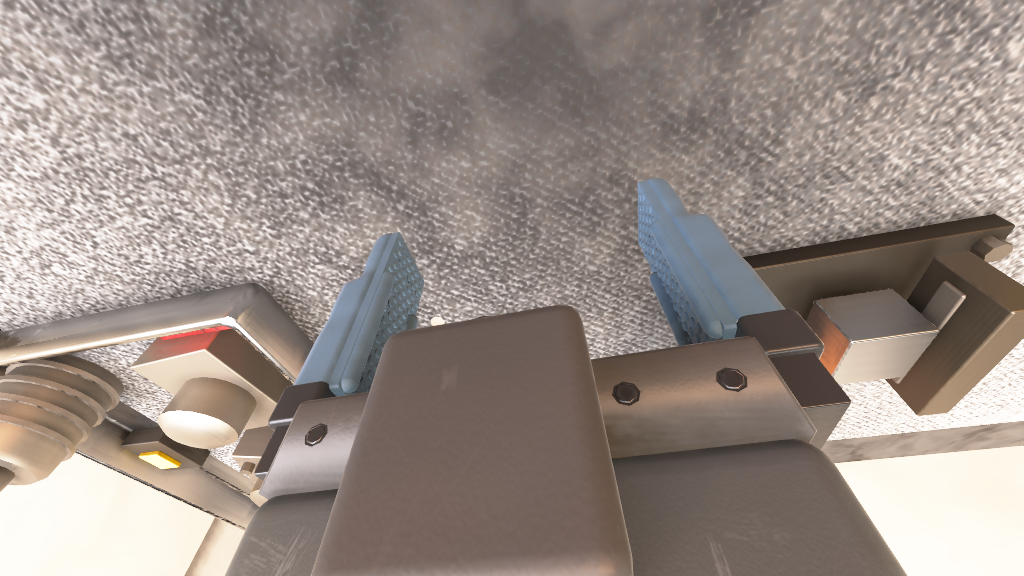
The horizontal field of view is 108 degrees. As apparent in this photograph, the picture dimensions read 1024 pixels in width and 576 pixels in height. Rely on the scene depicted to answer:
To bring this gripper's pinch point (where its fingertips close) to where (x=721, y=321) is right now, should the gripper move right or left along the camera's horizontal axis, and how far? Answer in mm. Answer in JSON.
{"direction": "right", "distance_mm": 44}

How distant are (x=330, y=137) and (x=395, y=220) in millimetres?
72

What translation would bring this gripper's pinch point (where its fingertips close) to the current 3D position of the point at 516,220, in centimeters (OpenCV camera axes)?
(0.0, -3.3, 14.5)

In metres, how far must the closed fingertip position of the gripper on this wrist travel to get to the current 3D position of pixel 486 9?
0.15

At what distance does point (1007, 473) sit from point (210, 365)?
3.15 metres

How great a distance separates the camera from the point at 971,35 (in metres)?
0.22

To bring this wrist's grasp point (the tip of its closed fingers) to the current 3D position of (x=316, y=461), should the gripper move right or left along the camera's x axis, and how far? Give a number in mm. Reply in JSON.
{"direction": "left", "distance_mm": 40}

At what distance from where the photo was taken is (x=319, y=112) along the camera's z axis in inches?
9.71

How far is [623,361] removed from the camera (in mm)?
72

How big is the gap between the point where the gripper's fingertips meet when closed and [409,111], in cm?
14.8

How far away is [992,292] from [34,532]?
308.0 centimetres

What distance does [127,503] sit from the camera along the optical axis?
205.1 centimetres

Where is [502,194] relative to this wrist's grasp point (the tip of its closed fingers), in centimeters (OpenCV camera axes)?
(-1.1, -5.0, 12.9)

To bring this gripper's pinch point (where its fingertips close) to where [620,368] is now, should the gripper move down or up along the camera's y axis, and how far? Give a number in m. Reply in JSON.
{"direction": "down", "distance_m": 0.037}

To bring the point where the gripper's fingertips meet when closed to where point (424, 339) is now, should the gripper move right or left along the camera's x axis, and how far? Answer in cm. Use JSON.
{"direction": "left", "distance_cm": 1.7}

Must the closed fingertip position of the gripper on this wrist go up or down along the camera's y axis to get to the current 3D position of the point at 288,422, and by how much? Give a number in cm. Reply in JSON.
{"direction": "down", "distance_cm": 5.4}

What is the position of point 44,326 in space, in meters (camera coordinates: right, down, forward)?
(-0.463, 0.038, 0.373)

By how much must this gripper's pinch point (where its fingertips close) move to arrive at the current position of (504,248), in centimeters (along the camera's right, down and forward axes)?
(-1.0, -1.2, 16.3)

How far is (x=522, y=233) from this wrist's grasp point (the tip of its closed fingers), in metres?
0.15

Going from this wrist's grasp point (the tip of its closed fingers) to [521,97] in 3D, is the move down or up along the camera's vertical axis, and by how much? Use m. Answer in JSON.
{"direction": "up", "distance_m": 0.101}
